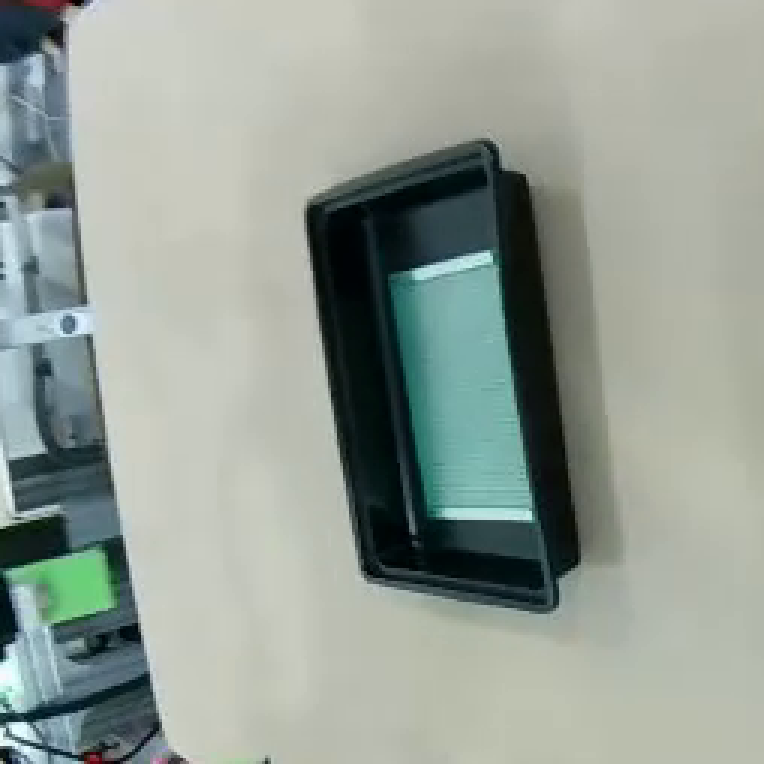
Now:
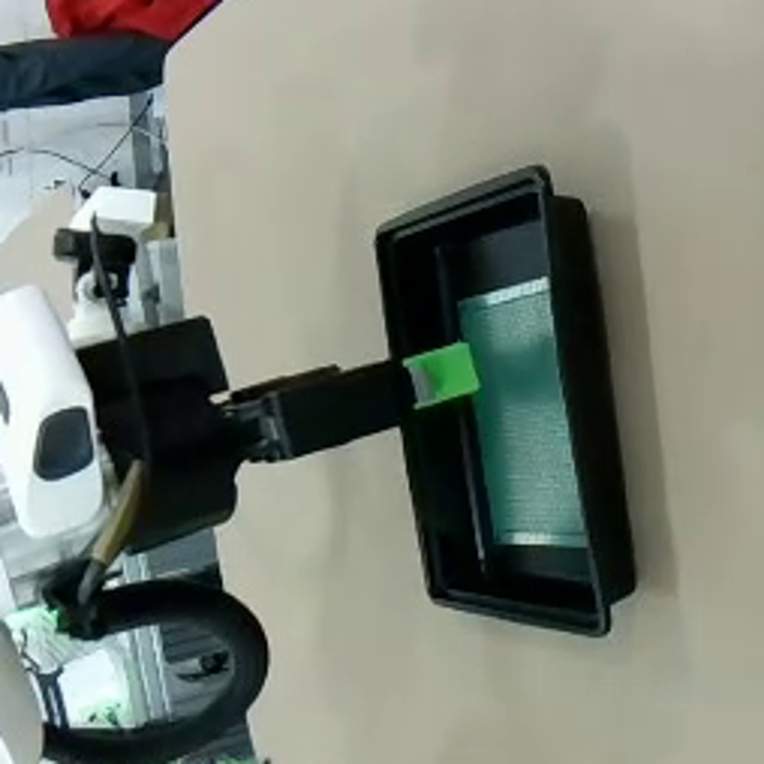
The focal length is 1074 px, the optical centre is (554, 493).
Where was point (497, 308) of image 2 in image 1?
[431, 282]
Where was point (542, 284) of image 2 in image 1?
[483, 258]
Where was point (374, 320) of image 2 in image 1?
[302, 291]
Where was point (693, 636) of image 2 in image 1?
[638, 609]
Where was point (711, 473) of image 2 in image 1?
[658, 448]
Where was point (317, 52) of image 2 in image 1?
[237, 21]
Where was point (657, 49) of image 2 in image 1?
[608, 27]
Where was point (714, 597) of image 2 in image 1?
[661, 570]
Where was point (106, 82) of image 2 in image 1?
out of view
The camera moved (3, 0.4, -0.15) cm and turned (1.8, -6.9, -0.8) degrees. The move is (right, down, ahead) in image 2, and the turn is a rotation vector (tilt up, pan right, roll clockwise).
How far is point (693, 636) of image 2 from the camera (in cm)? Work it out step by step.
Same point in image 1: (638, 609)
Lens distortion: small
With the camera's turn undone = (638, 609) rotated by (-1.8, 6.9, 0.8) degrees = (769, 648)
Disparity in x = 769 - 693 = 76 px
Pixels from centre = 769 - 554 = 215 px
Depth = (focal length * move right - pixels from centre * move ahead) / disparity = (1074 * 3 - 215 * (-0.15)) / 76 = (3222 - (-32.25)) / 76 = 3254.25 / 76 = 42.8 cm
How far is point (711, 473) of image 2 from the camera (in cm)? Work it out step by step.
Same point in image 1: (658, 448)
Lens distortion: small
With the camera's turn undone = (658, 448) rotated by (-1.8, 6.9, 0.8) degrees = (791, 484)
Disparity in x = 791 - 711 = 80 px
Pixels from centre = 791 - 554 = 237 px
Depth = (focal length * move right - pixels from centre * move ahead) / disparity = (1074 * 3 - 237 * (-0.15)) / 80 = (3222 - (-35.55)) / 80 = 3257.55 / 80 = 40.7 cm
